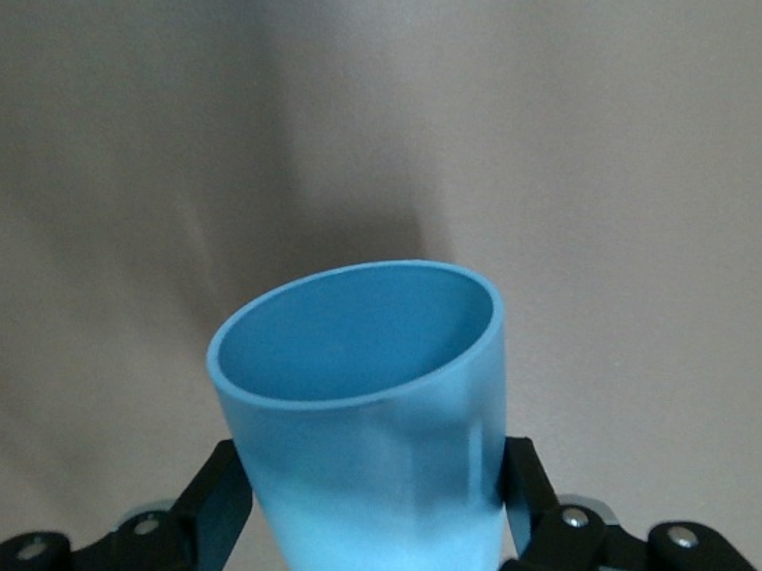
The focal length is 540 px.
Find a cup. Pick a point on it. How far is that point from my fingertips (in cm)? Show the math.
Where the fingertips would meet: pixel (377, 458), depth ≈ 16.4 cm
Cup: pixel (358, 378), depth ≈ 17.8 cm
Forward = object depth - fingertip depth = 17.8 - 16.4 = 1.4 cm
Right of the fingertips ≈ -0.7 cm
Down from the fingertips ≈ -2.2 cm
Straight-line distance = √(forward² + right² + down²) = √(1.4² + (-0.7)² + (-2.2)²) = 2.7 cm
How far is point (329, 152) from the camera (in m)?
0.192
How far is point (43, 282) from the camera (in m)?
0.187
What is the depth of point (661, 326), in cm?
21.4
